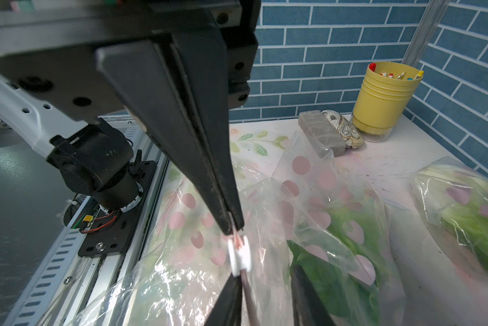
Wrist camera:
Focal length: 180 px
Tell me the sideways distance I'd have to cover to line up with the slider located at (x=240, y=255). Left: 12mm.
